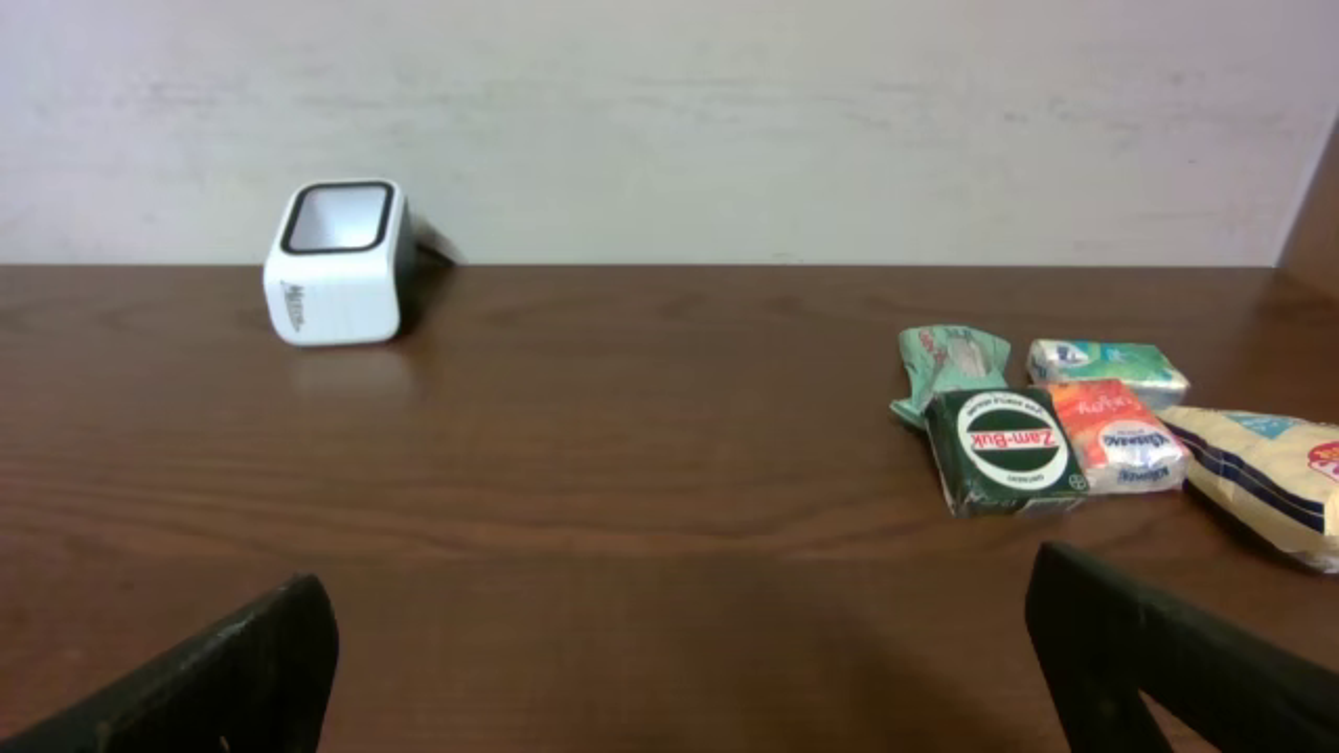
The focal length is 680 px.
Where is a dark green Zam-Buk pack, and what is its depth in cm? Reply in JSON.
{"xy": [1007, 459], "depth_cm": 33.6}
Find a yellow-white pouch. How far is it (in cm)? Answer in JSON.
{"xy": [1262, 457], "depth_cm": 30.8}
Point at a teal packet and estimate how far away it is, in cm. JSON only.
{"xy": [955, 356], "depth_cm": 41.7}
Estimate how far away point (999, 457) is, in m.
0.337
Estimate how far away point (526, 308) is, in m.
0.539
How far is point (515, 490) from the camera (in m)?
0.360
